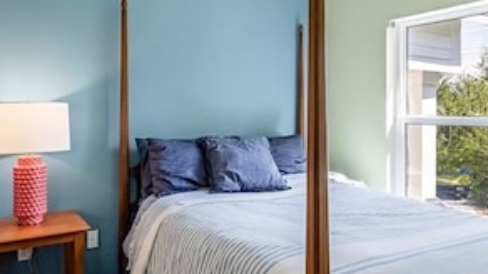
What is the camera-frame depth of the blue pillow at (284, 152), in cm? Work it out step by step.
Edge pixels: (287, 135), (287, 174)
Actual size parallel to the image plane ≈ 29.4 cm
Size in pixels = 174 - 135 = 39 px
Focal length ≈ 460 px
Depth = focal length * actual size / size in pixels = 460 * 29.4 / 39 = 346.8 cm
